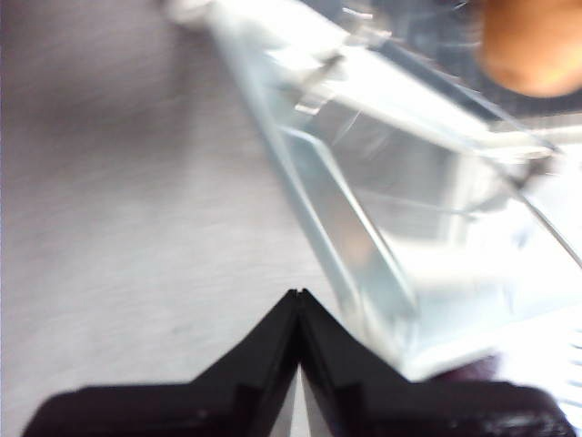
(1) how far apart the spot at pixel [232, 240] and the spot at pixel [125, 227]
Use cm.
Solution: 6.2cm or so.
(2) which is deeper the spot at pixel [49, 188] or the spot at pixel [185, 111]
Solution: The spot at pixel [185, 111], it's more distant.
(3) What's the distance between the spot at pixel [49, 188] and the spot at pixel [239, 97]? Use cm.
Solution: Roughly 11.2cm in a straight line.
(4) Judging from the image, how far is the spot at pixel [185, 111] from the spot at pixel [178, 257]? Use cm.
Solution: It comes to 7.6cm.
(5) depth of the spot at pixel [178, 257]
Use cm.
Solution: About 21.7cm.
(6) I want to know how far the spot at pixel [125, 227] is from the camera. Use cm.
Solution: I'd estimate 19.7cm.
(7) Estimate the camera's range to the spot at pixel [108, 174]. Use cm.
Solution: Close to 19.1cm.
